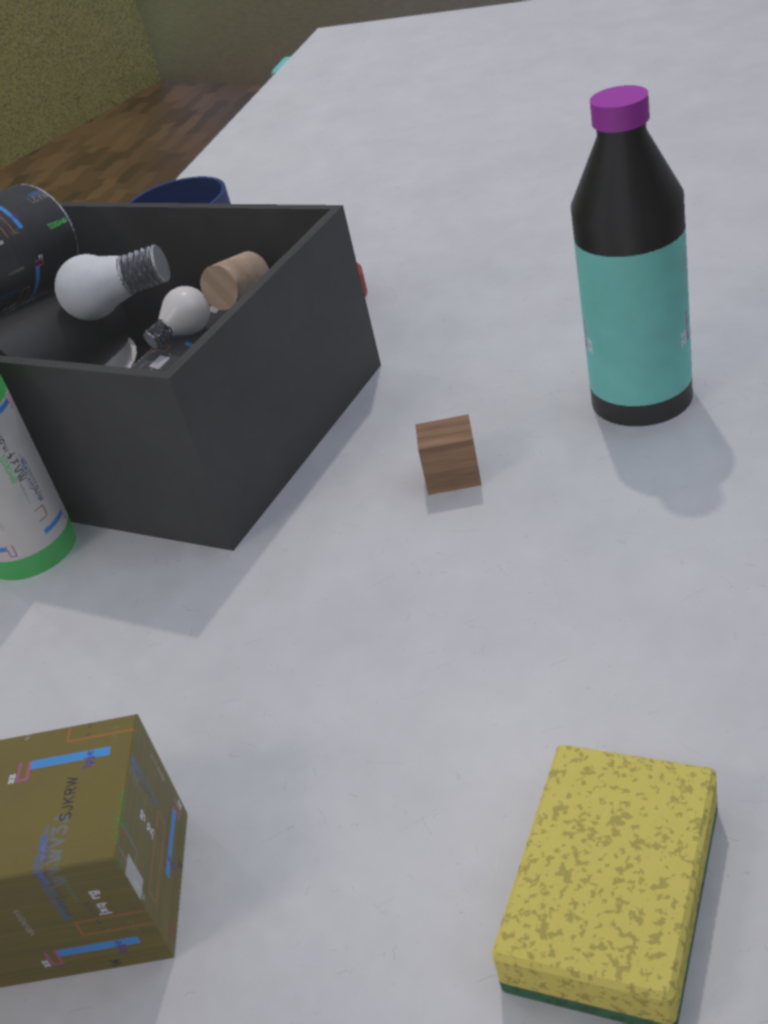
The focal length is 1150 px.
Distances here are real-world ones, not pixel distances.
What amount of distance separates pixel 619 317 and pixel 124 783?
370mm

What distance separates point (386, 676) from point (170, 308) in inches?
11.85

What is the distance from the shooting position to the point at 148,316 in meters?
0.862

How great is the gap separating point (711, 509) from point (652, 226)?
153mm

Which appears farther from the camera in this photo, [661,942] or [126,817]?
[126,817]

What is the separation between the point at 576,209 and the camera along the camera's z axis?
622 millimetres

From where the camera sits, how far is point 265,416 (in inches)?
26.75

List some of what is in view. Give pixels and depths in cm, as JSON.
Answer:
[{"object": "bulb", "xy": [108, 280], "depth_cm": 73.8}, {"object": "cylinder", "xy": [231, 279], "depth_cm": 72.4}]

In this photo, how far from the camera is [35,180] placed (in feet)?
12.347

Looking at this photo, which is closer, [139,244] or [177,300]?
[177,300]

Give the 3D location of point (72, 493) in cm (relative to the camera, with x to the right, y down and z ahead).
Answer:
(-19.2, -1.1, 70.4)

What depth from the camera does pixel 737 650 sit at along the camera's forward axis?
533 mm

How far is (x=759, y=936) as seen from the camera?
42.4 cm

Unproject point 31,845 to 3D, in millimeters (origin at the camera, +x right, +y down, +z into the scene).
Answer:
(-134, 127, 436)

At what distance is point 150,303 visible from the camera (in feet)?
2.795

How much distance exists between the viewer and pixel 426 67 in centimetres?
128.3

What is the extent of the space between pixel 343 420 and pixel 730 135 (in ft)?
1.548
